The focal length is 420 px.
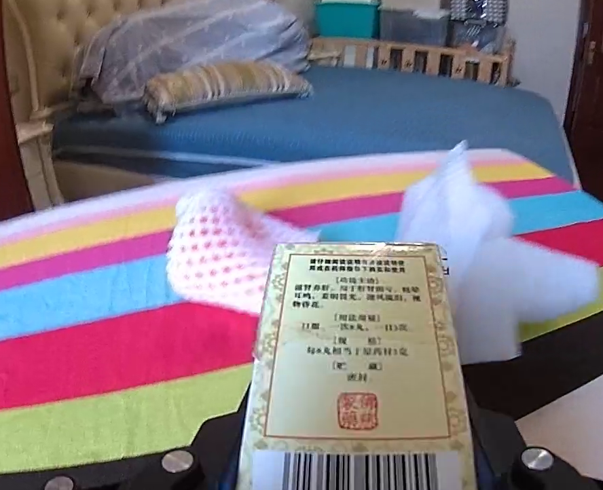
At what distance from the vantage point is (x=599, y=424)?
0.528ft

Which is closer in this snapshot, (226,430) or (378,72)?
(226,430)

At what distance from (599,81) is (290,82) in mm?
3097

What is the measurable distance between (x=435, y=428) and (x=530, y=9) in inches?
166.93

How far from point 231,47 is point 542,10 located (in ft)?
10.026

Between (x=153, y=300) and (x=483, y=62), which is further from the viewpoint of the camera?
(x=483, y=62)

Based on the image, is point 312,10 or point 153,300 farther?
point 312,10

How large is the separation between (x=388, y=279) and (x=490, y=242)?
9.9 centimetres

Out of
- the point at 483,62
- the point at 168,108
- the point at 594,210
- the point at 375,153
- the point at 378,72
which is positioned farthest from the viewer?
the point at 483,62

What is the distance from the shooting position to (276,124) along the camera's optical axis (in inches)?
44.46

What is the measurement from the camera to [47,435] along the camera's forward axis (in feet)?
0.574

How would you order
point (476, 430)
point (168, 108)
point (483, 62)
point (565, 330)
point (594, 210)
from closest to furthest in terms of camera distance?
point (476, 430) → point (565, 330) → point (594, 210) → point (168, 108) → point (483, 62)

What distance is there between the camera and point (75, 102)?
160.1 centimetres

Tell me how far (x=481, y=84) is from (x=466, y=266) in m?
2.126

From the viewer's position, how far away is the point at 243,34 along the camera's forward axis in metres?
1.815

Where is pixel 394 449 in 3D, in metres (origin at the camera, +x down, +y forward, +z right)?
(0.044, 0.080, 0.019)

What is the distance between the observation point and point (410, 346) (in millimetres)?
102

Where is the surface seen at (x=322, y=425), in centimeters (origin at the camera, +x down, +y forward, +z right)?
(4.0, 8.7, 0.4)

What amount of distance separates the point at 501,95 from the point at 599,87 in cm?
211.1

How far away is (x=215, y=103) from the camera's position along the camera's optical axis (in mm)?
1312

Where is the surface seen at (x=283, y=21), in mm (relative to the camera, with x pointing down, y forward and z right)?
(-1187, 2001, -129)

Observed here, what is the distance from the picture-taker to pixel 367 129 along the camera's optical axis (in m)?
1.071

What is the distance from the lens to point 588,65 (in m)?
2.803
